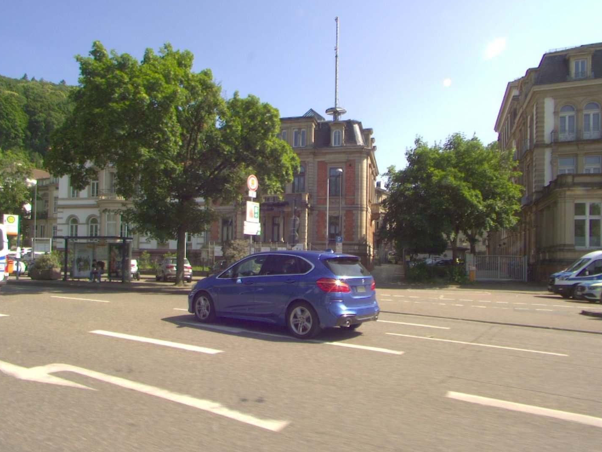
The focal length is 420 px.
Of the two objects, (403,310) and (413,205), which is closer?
(403,310)

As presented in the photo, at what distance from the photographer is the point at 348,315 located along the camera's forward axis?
6.89 metres

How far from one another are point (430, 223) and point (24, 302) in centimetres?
2349

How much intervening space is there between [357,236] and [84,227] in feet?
93.1

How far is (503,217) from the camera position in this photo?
28613 mm

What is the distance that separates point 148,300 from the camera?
43.2ft

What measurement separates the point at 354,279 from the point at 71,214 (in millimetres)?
44340

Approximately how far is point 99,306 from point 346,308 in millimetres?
7779

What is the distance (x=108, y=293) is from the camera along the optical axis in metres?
15.5

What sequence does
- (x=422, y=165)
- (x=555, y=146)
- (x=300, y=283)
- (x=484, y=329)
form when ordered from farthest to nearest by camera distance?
(x=555, y=146), (x=422, y=165), (x=484, y=329), (x=300, y=283)

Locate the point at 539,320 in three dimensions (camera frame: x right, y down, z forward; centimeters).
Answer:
(626, 239, 1107)

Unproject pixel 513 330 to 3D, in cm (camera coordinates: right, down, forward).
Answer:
(474, 224, 938)

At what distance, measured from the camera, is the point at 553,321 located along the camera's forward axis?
1099cm

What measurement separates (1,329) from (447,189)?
27.1 metres

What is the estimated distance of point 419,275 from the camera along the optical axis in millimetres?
30165

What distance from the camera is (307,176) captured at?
3762 cm

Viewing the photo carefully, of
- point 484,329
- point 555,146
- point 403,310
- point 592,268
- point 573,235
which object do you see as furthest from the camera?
point 555,146

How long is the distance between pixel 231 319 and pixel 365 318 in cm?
356

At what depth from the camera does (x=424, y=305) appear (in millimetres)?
14213

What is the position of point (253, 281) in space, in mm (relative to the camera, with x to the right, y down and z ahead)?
(-941, 1051, 8105)

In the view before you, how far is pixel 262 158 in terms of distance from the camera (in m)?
21.4

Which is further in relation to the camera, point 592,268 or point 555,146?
point 555,146

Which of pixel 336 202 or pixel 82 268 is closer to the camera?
pixel 82 268
